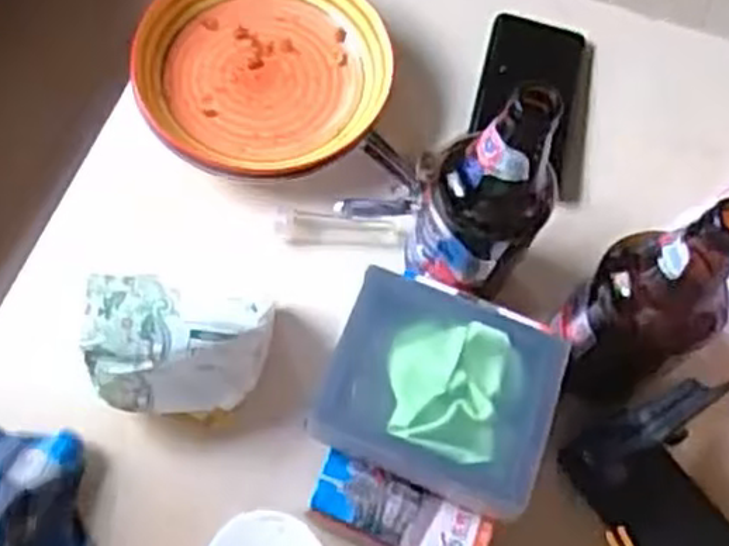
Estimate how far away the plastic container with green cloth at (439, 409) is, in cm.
55.9
